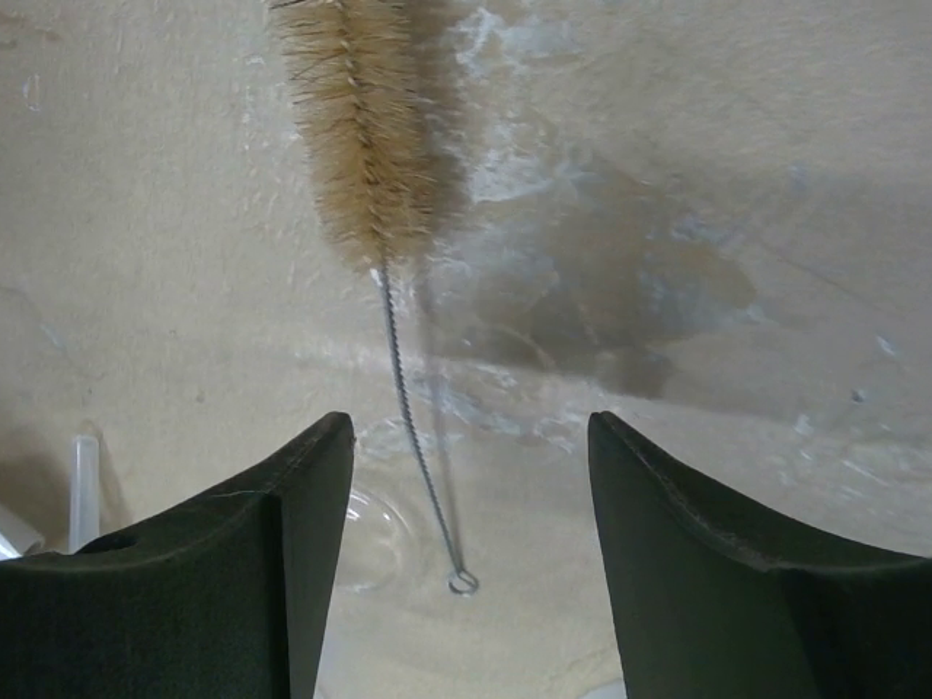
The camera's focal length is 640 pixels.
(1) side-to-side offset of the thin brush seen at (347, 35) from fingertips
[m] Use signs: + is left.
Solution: +0.027
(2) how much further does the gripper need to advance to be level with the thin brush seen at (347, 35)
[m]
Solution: 0.063
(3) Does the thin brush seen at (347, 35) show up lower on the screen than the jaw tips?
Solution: no
